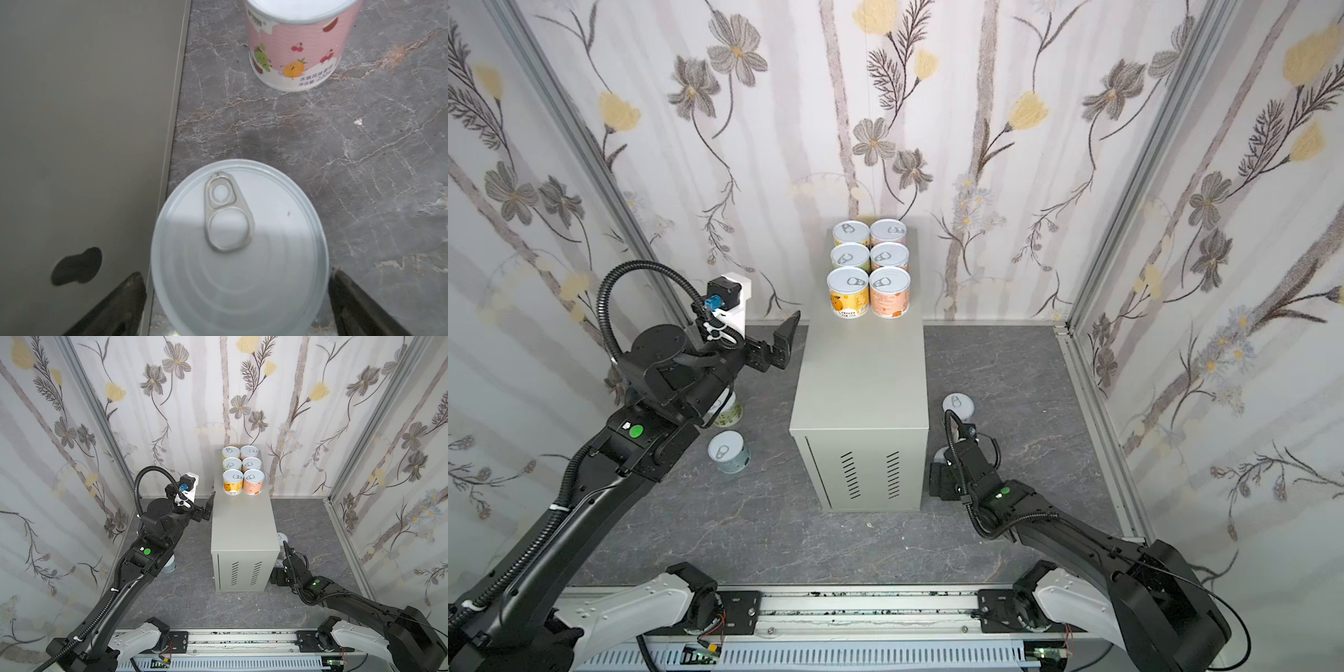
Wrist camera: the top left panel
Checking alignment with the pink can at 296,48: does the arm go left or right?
Right, judging by the image.
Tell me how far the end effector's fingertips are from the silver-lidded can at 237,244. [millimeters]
Close to 21 millimeters.
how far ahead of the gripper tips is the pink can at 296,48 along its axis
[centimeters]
Around 8 centimeters to go.
